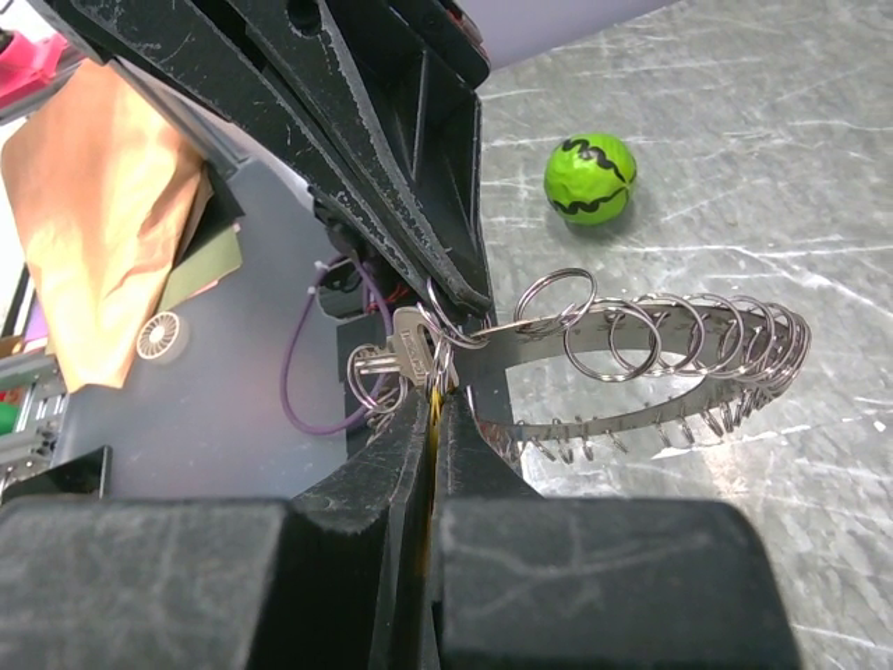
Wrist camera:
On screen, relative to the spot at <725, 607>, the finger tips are higher.
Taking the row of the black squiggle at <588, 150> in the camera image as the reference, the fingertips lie below it.
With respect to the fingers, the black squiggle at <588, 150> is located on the right.
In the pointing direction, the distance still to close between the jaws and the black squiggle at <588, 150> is 341 mm.
